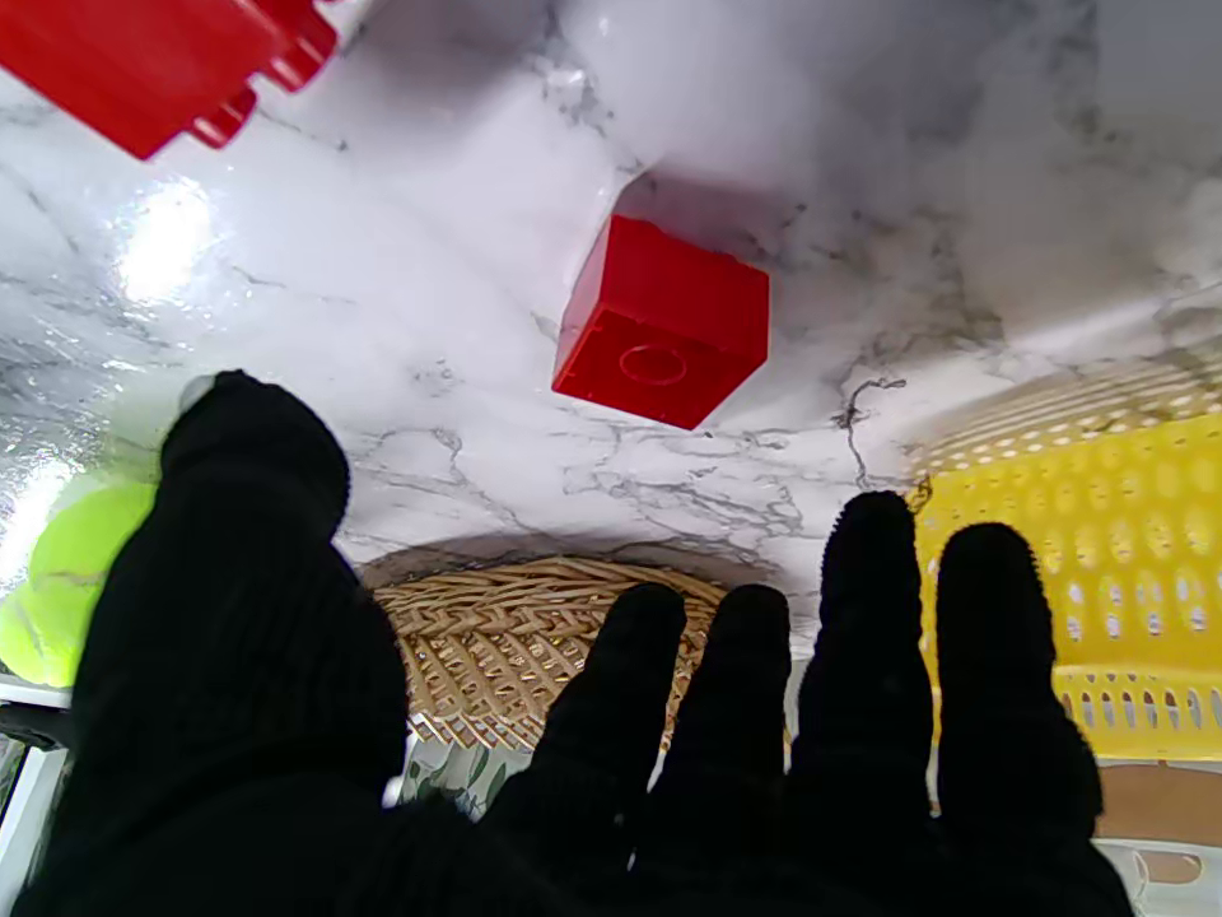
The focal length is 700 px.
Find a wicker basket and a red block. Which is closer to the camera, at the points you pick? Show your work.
Wicker basket: at (493, 625), depth ≈ 28.0 cm
Red block: at (663, 333), depth ≈ 11.9 cm
Compare the depths: 11.9 < 28.0
Answer: red block
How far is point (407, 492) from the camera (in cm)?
25.5
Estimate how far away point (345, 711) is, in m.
0.061
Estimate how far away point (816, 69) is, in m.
0.098
